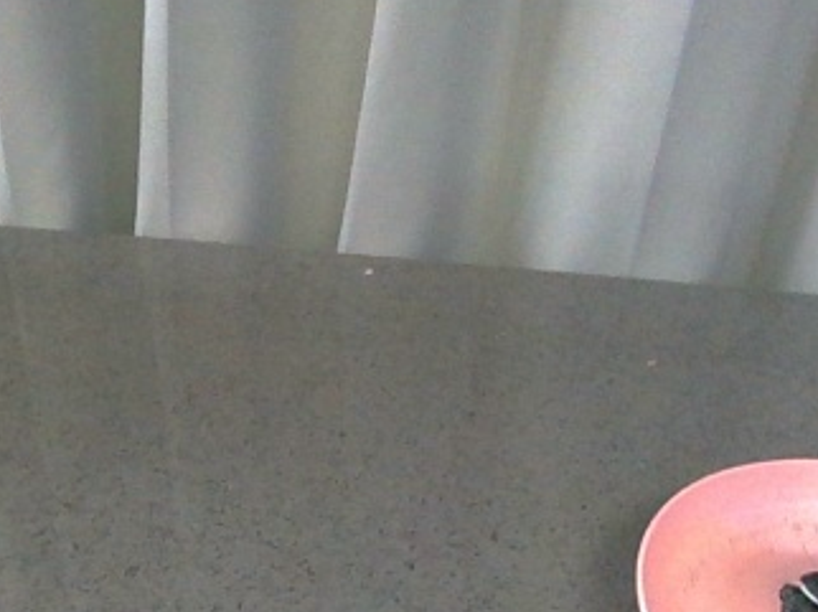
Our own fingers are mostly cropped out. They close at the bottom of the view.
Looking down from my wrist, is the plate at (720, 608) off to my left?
no
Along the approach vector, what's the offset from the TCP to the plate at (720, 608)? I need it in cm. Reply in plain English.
24.6 centimetres or so.
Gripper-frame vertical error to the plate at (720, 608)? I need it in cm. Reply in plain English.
I'd say 22.4 centimetres down.
